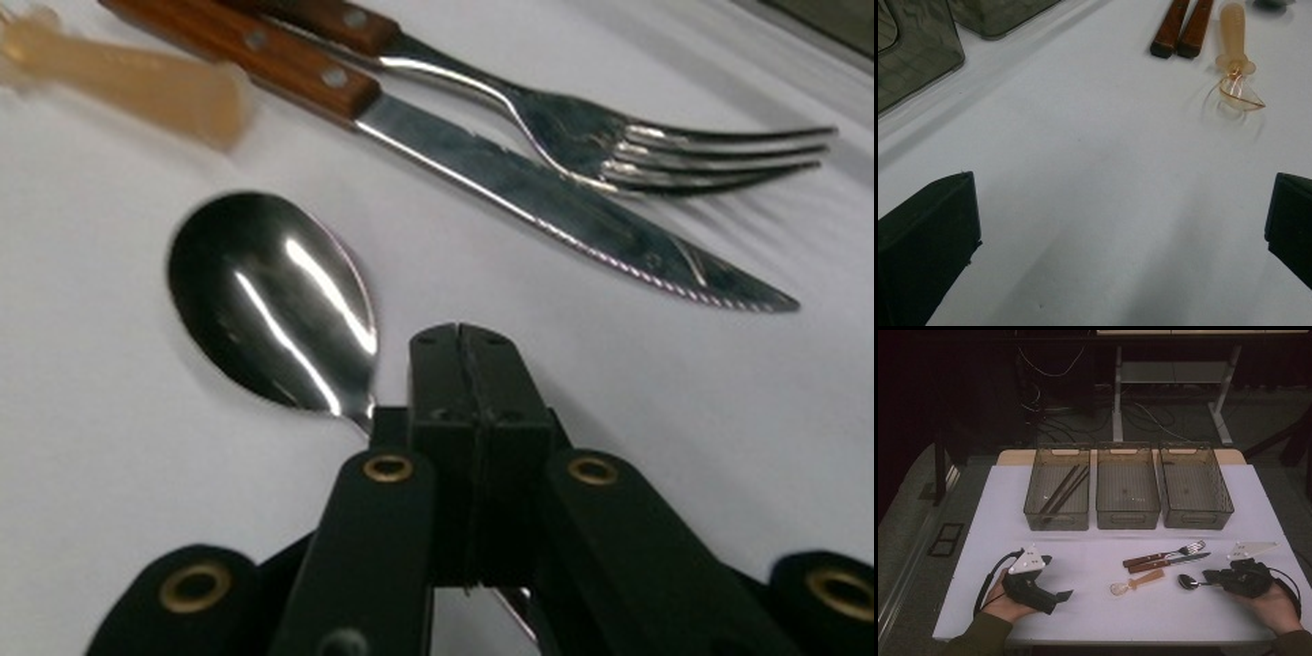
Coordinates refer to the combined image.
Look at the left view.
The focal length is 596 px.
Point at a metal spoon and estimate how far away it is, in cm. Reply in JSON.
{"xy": [274, 302], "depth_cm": 11.9}
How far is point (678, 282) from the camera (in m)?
0.121
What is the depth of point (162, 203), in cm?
14.8
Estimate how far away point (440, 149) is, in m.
0.143
